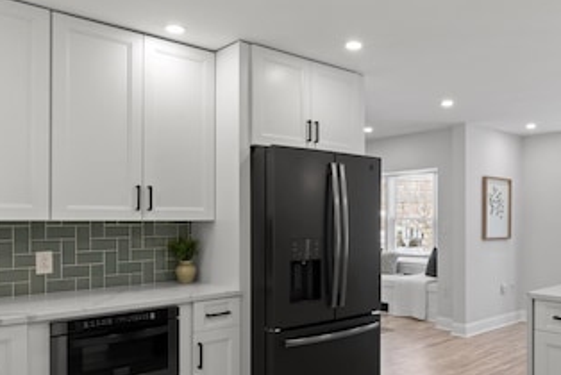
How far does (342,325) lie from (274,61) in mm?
1758

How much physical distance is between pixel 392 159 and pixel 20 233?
4.79 meters

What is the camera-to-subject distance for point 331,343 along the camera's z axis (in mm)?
3332

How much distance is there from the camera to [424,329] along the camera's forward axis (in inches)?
236

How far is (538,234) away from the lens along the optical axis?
628cm

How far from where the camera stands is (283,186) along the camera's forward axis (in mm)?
3218

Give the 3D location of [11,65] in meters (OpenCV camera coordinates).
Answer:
(-1.30, -0.60, 2.93)

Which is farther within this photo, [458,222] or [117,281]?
[458,222]

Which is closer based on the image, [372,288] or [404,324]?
[372,288]

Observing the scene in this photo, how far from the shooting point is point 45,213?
2.98m

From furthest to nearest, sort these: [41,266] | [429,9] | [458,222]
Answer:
[458,222], [41,266], [429,9]

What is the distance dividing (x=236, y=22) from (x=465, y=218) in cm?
372

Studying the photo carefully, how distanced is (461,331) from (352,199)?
3034 mm

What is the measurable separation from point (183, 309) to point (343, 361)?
1.09 metres

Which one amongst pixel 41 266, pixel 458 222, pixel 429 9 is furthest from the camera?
pixel 458 222

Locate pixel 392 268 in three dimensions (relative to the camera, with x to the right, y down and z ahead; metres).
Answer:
(1.57, 1.13, 7.17)

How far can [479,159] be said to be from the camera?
5940 millimetres

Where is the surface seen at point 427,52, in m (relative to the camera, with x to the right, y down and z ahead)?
(0.99, -0.89, 3.47)

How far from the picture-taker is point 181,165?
3.42m

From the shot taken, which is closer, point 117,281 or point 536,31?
point 536,31

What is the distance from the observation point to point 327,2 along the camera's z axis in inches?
108

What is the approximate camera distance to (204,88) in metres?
3.55

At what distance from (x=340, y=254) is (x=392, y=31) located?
4.54 feet
